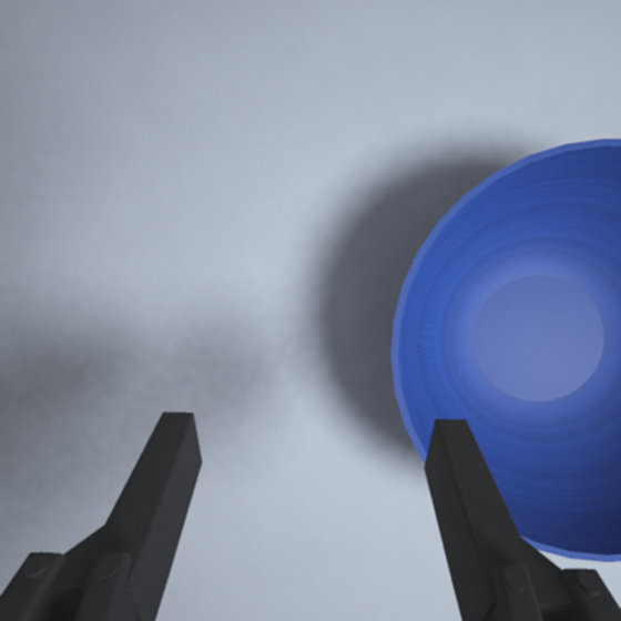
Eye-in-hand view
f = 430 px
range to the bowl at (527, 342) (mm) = 236
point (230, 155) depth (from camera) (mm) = 249
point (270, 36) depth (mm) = 245
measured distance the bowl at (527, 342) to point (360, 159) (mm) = 139
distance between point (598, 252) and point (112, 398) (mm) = 287
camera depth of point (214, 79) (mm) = 249
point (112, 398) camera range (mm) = 260
